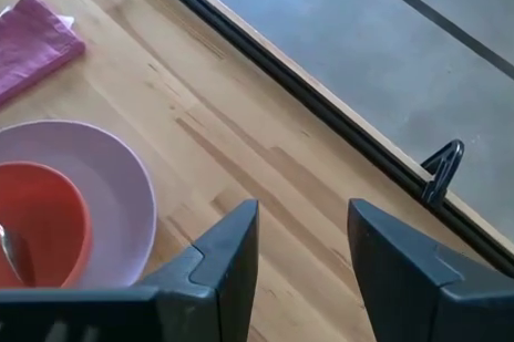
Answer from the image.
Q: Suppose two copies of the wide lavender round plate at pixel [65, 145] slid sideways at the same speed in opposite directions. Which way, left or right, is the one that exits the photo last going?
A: Right.
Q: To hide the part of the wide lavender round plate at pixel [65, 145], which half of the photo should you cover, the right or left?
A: Left.
